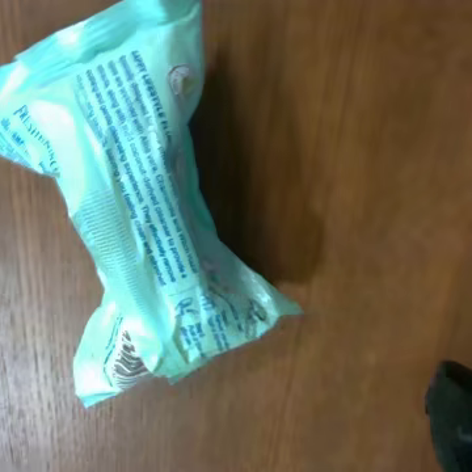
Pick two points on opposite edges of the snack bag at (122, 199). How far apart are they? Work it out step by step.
Real size: about 10.6 cm
Edges: (50, 36), (198, 367)
Size in the image = sqrt((198 - 50)^2 + (367 - 36)^2) = 363 px
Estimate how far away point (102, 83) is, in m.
0.107
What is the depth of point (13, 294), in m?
0.167
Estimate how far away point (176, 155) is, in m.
0.112
